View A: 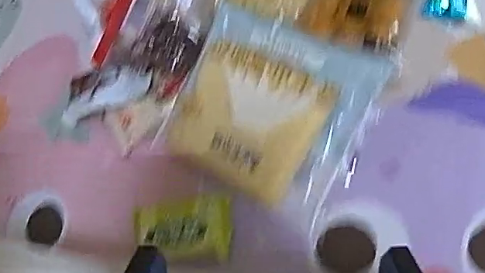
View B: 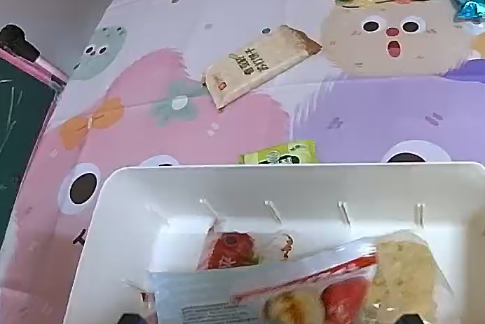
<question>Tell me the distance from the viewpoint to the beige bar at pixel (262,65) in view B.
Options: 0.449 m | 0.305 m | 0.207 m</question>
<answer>0.449 m</answer>
